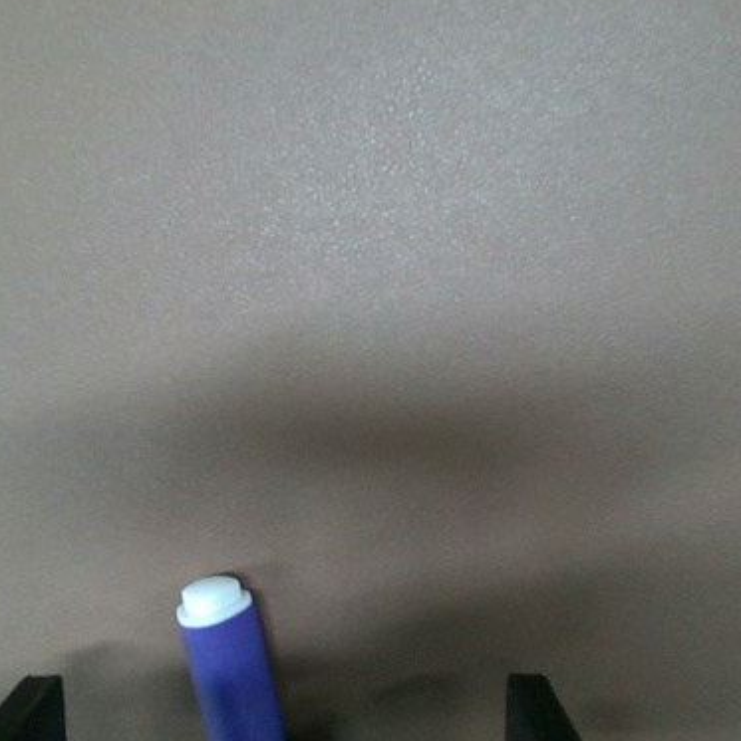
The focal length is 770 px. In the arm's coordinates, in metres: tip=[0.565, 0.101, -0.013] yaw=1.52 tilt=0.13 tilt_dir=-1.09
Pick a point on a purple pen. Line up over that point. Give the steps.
Purple pen: pixel (243, 730)
Where the gripper would land: (285, 695)
Error right in the image ≈ -0.006 m
Error up in the image ≈ 0.000 m
Image right, in the arm's axes = (cos(yaw), sin(yaw)) = (cos(1.52), sin(1.52)) = (0.051, 0.999)
Image up, in the arm's axes = (-sin(yaw), cos(yaw)) = (-0.999, 0.051)
Move = error right * image right + error up * image up = -0.006 * (0.051, 0.999) + 0.000 * (-0.999, 0.051) = (0.000, -0.006) m
Goal = tip + move = (0.565, 0.101) + (0.000, -0.006) = (0.565, 0.095) m
Distance to move = sqrt(0.000^2 + (-0.006)^2) = 0.006 m
Lined up before moving (within 0.02 m)? 0.006 < 0.02, so yes
